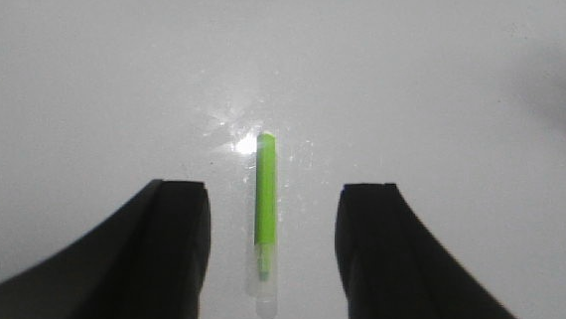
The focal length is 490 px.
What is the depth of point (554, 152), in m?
0.403
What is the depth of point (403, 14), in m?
0.499
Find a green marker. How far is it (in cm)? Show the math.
Position in the image: (265, 163)
Endpoints: (264, 294), (267, 132)
Size in pixels = sqrt((267 - 264)**2 + (294 - 132)**2) = 162 px
Actual size ~ 12.6 cm
Depth = focal length * actual size / size in pixels = 490 * 12.6 / 162 = 38.1 cm
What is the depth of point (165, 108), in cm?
44.6
